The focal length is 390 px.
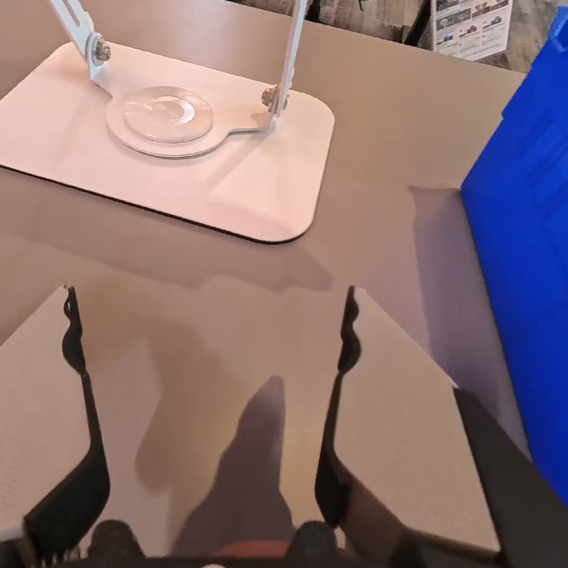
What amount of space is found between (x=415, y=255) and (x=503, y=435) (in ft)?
0.62

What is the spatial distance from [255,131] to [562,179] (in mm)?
181

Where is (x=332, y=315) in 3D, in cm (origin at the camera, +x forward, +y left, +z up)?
(21.8, -2.3, -1.8)

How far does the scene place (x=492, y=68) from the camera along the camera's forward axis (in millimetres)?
447

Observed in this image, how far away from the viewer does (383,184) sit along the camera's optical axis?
0.30m

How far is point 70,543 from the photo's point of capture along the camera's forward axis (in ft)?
0.20

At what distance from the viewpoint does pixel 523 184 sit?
24.2cm

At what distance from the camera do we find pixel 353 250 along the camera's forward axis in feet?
0.83

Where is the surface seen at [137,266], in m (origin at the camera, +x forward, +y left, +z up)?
(0.205, 0.081, 0.009)

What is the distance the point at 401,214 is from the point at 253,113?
0.424 feet

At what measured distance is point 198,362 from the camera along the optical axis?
0.18 metres

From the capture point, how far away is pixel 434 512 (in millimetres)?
65

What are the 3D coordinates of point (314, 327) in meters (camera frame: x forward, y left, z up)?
(0.211, -0.014, -0.024)

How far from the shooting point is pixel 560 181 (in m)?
0.21

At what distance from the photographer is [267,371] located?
18.8cm
